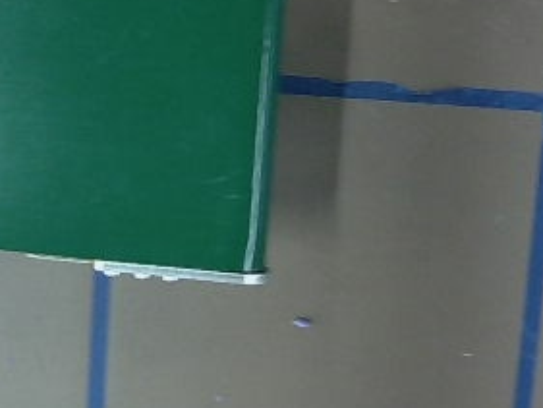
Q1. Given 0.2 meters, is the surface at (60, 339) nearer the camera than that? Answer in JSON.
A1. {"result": false}

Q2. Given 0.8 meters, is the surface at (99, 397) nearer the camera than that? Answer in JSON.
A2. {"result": true}

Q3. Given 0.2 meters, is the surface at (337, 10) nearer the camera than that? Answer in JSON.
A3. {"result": false}

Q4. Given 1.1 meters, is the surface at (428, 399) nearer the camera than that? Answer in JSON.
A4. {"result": true}

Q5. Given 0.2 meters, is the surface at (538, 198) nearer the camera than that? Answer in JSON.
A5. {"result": false}

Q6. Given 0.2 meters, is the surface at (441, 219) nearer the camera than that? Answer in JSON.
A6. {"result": false}

